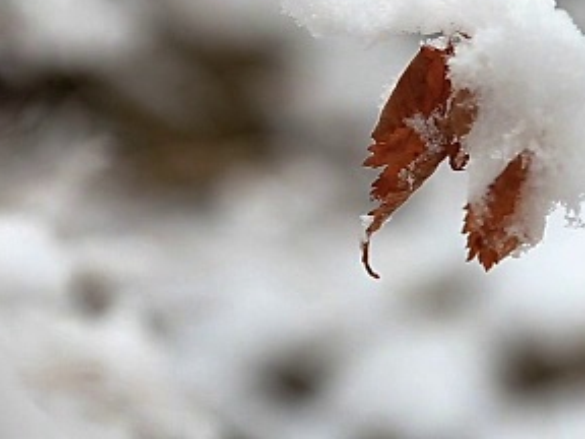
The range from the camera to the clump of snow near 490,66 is 0.35 m.
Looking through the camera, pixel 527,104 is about 0.35 m away.
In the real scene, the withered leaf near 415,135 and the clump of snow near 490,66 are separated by 0.02 m, point to point.
